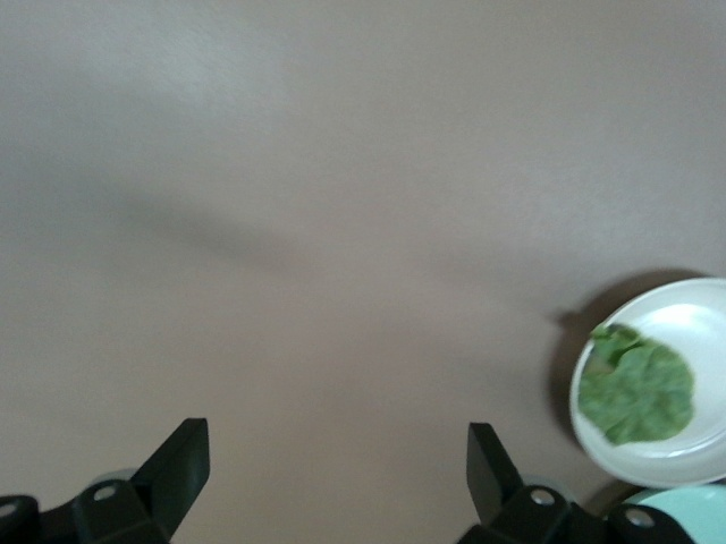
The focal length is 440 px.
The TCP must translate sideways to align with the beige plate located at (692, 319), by 296 mm right.
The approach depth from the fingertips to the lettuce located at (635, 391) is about 210 mm.
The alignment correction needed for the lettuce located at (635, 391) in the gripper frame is 243 mm right and 56 mm down.
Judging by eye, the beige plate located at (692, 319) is 382 mm from the camera.
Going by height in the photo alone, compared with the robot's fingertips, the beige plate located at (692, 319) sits higher.
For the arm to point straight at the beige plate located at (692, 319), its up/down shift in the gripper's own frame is 6 mm up.
